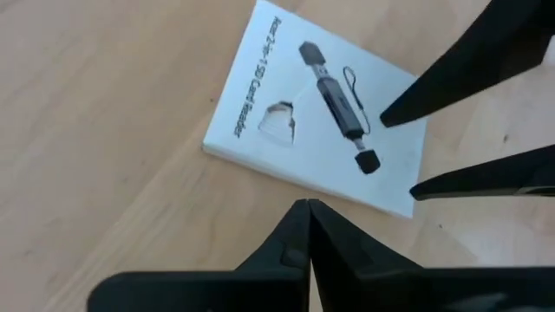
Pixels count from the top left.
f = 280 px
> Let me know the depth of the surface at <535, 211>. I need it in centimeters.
19.7 centimeters
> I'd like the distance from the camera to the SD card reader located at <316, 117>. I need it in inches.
5.6 inches
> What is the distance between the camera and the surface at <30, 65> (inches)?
4.7 inches
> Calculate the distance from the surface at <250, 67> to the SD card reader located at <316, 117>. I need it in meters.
0.041 meters
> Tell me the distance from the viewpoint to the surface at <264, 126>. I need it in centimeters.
13.5 centimeters
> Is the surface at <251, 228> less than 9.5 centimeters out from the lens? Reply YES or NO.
NO
